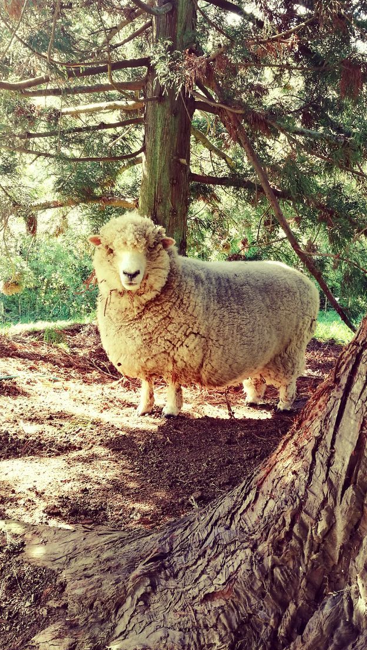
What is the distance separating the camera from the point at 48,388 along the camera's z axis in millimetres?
4573

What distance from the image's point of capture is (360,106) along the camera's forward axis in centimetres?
400

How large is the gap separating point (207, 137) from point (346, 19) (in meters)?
2.22

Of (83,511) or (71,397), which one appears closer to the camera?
(83,511)

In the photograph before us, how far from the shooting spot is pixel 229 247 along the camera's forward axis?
5.99 m

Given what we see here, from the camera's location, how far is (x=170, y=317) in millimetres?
3819

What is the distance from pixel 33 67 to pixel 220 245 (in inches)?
108

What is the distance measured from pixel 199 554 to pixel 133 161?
4.15 metres

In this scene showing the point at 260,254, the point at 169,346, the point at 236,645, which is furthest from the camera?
the point at 260,254

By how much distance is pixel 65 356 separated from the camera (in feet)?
19.0

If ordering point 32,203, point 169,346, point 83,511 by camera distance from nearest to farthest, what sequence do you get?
point 83,511 → point 169,346 → point 32,203

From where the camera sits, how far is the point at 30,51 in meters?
3.54

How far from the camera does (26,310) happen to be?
35.5 ft

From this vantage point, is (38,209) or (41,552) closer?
(41,552)

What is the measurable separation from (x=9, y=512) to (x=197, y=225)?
3.93 meters

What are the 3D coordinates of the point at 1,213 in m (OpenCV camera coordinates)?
(-1.52, -0.93, 4.50)

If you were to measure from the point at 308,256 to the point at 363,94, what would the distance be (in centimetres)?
122

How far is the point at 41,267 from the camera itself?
33.6 ft

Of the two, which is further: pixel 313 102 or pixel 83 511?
pixel 313 102

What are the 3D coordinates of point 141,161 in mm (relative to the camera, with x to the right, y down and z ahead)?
(-391, -1544, 5057)

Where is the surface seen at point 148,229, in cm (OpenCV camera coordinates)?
(-24, -66, 367)

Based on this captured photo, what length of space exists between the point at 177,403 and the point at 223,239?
2.46 meters

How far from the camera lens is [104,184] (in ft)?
15.9
